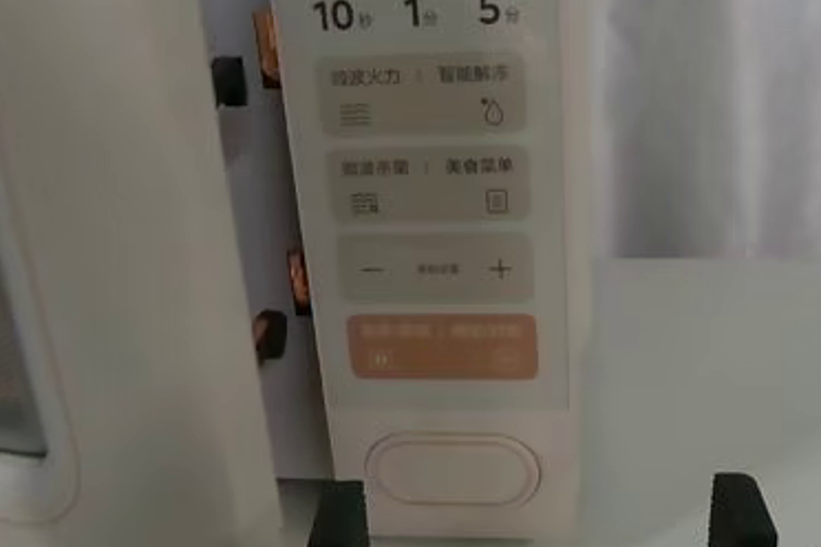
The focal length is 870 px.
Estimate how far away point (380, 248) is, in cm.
25.9
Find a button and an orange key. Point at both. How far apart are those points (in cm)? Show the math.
Button: pixel (451, 470), depth ≈ 28.6 cm
Orange key: pixel (444, 345), depth ≈ 26.9 cm
Difference across the image ≈ 4.4 cm
Depth difference = 28.6 - 26.9 = 1.7 cm
Total distance = sqrt(difference across the image^2 + depth difference^2) = sqrt(4.4^2 + 1.7^2) = 4.7 cm
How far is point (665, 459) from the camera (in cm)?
35.3
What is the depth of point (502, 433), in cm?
27.9
